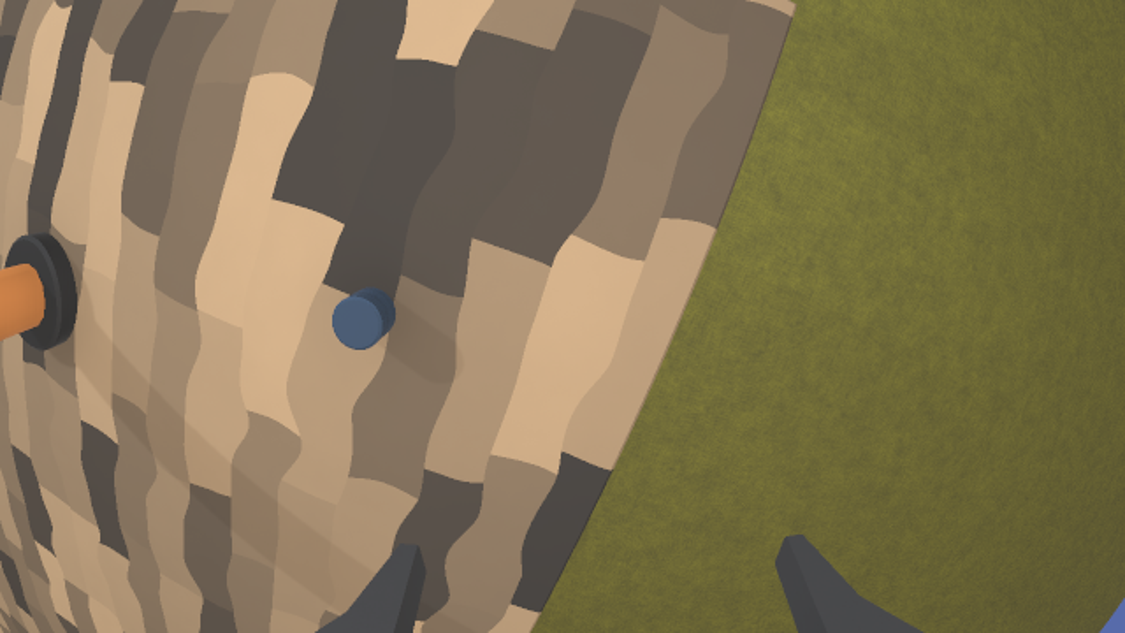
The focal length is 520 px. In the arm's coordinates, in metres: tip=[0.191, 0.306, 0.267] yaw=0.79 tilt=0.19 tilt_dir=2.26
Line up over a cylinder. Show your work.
Cylinder: pixel (362, 319)
Spot straight below the gripper: (576, 350)
Gap right in the image ≈ -0.108 m
Gap up in the image ≈ 0.025 m
Image right, in the arm's axes = (cos(yaw), sin(yaw)) = (cos(0.79), sin(0.79)) = (0.704, 0.710)
Image up, in the arm's axes = (-sin(yaw), cos(yaw)) = (-0.710, 0.704)
Move = gap right × image right + gap up × image up = -0.108 × (0.704, 0.710) + 0.025 × (-0.710, 0.704) = (-0.094, -0.059) m
New position = tip + move = (0.191, 0.306) + (-0.094, -0.059) = (0.097, 0.247) m
Distance to move = √((-0.094)² + (-0.059)²) = 0.111 m
Lined up already (within 0.02 m)? 0.111 ≥ 0.02, so no
